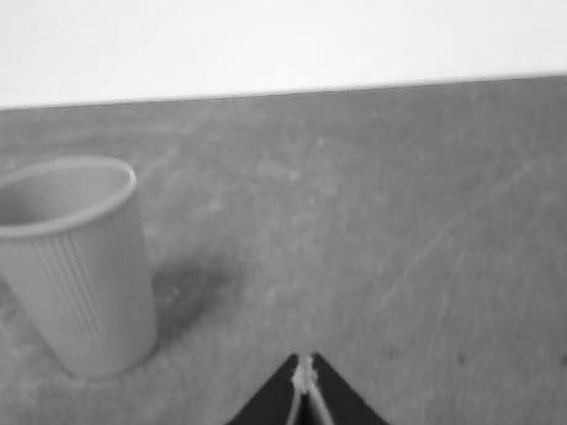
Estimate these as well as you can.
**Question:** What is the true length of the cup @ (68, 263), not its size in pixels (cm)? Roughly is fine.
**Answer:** 12

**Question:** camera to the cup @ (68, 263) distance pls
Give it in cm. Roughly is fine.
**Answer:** 26

